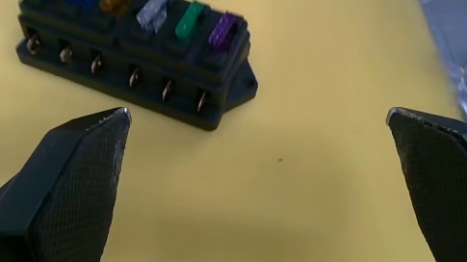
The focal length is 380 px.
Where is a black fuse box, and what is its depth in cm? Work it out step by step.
Pixel: (152, 48)
Edge pixels: (20, 3), (257, 84)
Size in the image = √((257 - 20)² + (84 - 3)²) = 250 px
True size ≈ 10.6 cm
Distance from the camera = focal length × true size / size in the image = 380 × 10.6 / 250 = 16.1 cm
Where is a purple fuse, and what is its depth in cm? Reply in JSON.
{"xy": [219, 40], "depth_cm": 14.8}
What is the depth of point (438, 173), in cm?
7.8
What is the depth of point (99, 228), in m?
0.08
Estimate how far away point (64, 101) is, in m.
0.17
